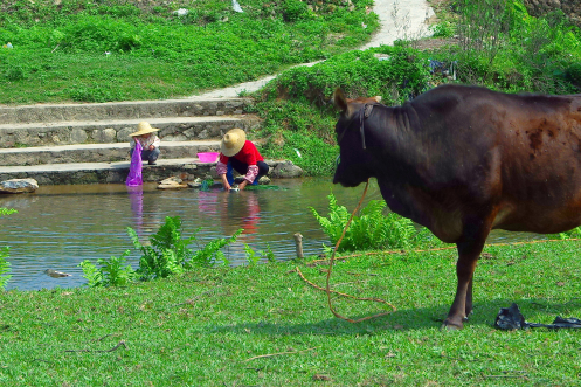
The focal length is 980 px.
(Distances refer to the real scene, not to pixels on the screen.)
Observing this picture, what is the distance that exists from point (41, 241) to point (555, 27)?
15153 millimetres

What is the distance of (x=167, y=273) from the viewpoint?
8869 mm

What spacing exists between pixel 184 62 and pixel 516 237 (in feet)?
35.9

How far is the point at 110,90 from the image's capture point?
18833mm

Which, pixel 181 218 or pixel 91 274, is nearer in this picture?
pixel 91 274

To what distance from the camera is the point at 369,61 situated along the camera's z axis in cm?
1924

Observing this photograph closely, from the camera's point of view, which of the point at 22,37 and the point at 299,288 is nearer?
the point at 299,288

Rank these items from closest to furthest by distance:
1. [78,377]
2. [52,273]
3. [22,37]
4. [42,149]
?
[78,377], [52,273], [42,149], [22,37]

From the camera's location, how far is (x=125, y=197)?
15230mm

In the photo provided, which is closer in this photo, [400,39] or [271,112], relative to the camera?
[271,112]

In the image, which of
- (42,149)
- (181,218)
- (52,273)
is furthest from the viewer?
(42,149)

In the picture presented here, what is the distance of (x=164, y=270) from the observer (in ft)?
29.2

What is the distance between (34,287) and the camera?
947 centimetres

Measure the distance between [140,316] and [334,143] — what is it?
432 inches

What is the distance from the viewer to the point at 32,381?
5445 mm

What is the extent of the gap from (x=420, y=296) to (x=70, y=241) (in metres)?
5.99

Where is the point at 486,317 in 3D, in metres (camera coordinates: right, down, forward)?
(1.30, 0.82, 6.49)

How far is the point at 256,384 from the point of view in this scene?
5.25 m

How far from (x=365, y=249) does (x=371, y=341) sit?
13.2 feet

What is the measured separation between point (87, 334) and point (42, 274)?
3.79 metres

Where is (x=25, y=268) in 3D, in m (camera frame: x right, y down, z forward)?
(-2.73, 0.76, 10.47)

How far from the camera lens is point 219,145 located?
56.7 ft

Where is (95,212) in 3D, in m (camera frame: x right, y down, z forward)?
(-2.71, 0.25, 14.01)
